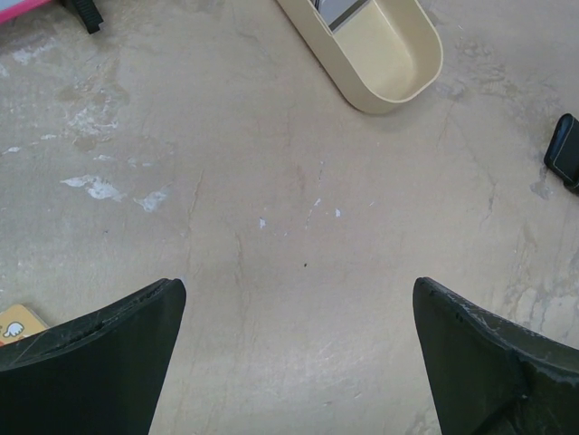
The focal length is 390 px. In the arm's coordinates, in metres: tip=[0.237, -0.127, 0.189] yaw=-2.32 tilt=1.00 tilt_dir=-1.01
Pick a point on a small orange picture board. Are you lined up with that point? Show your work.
Small orange picture board: pixel (16, 323)
Spot straight below the gripper: (224, 276)
Error right in the picture ≈ -0.135 m
Error up in the picture ≈ -0.030 m
Picture right, in the arm's axes = (cos(yaw), sin(yaw)) = (cos(-2.32), sin(-2.32)) = (-0.681, -0.732)
Picture up, in the arm's axes = (-sin(yaw), cos(yaw)) = (0.732, -0.681)
Move = error right × picture right + error up × picture up = -0.135 × (-0.681, -0.732) + (-0.030) × (0.732, -0.681) = (0.070, 0.119) m
New position = tip + move = (0.237, -0.127) + (0.070, 0.119) = (0.307, -0.008) m
Length of the move = √(0.070² + 0.119²) = 0.138 m
Lined up (within 0.02 m)? 0.138 ≥ 0.02, so no
